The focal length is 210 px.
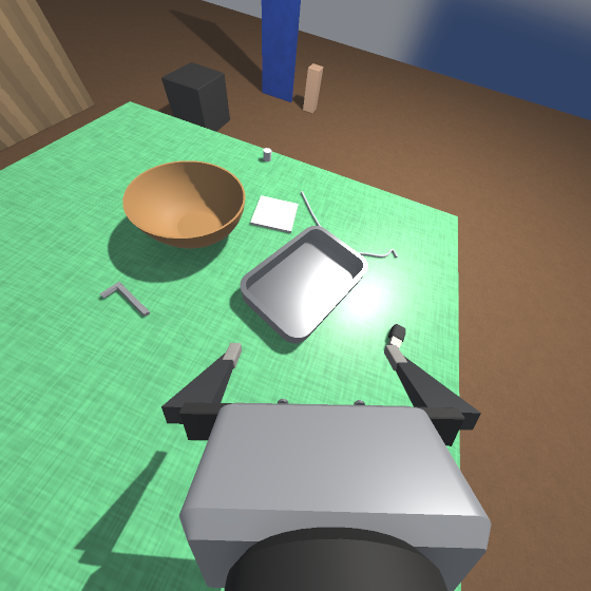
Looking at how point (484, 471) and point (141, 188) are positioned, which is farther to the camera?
point (484, 471)

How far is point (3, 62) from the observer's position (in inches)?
47.90

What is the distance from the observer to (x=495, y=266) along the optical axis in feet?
4.554

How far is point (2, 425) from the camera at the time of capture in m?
0.222

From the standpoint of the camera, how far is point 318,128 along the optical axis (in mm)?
1926

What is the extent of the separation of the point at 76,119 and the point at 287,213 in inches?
88.65

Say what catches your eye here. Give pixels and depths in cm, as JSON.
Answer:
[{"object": "bowl", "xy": [185, 203], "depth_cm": 37.9}, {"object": "cap", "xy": [267, 154], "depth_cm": 46.9}, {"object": "hex key", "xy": [127, 296], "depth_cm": 29.3}, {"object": "tray", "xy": [303, 282], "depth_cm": 34.3}, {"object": "plug", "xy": [397, 335], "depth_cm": 30.8}, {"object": "tile", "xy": [274, 214], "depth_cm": 40.2}]

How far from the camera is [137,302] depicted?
29.1cm

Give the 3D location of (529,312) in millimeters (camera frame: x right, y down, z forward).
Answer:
(1354, 101, 1245)

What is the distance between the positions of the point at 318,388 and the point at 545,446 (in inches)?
52.38

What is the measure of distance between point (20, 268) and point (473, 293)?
5.642 feet

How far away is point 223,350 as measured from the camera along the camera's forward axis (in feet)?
0.927

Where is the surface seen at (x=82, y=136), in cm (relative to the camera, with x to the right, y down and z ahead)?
(-44.1, -32.9, 44.6)

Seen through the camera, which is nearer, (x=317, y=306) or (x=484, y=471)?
(x=317, y=306)

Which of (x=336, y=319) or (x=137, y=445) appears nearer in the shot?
(x=137, y=445)

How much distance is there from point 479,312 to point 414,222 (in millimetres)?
1115

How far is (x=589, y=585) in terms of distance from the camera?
732 mm

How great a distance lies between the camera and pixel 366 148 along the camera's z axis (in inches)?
73.56
